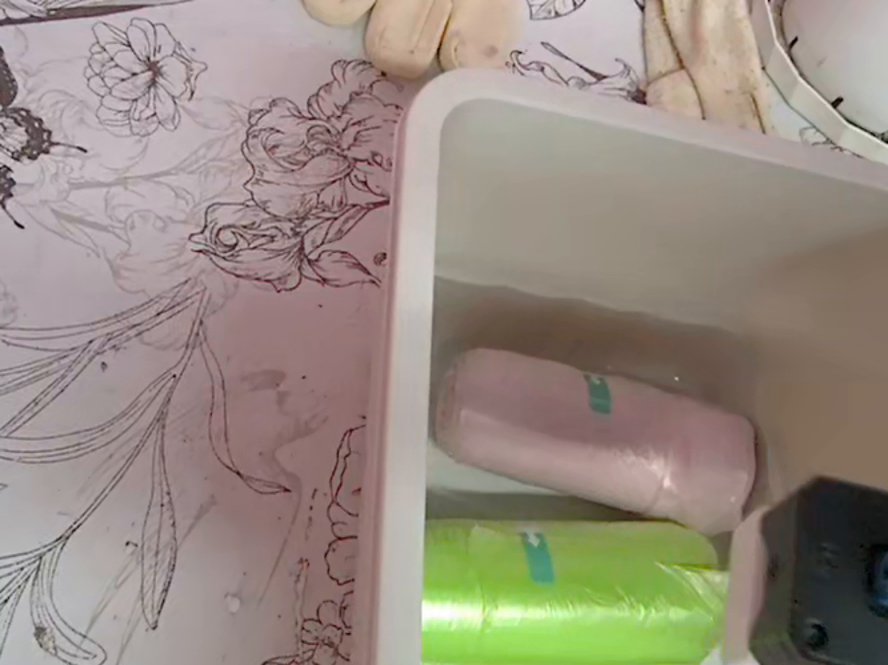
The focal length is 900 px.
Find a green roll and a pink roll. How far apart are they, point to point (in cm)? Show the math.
Green roll: pixel (532, 592), depth ≈ 33.2 cm
Pink roll: pixel (622, 443), depth ≈ 36.8 cm
Gap in the image plane ≈ 6.2 cm
Depth gap = 36.8 - 33.2 = 3.6 cm
Total distance = sqrt(gap in the image plane^2 + depth gap^2) = sqrt(6.2^2 + 3.6^2) = 7.2 cm
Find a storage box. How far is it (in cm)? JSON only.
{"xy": [614, 237], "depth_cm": 35.7}
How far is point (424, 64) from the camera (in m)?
0.46
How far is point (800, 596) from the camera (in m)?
0.16
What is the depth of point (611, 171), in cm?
32.1
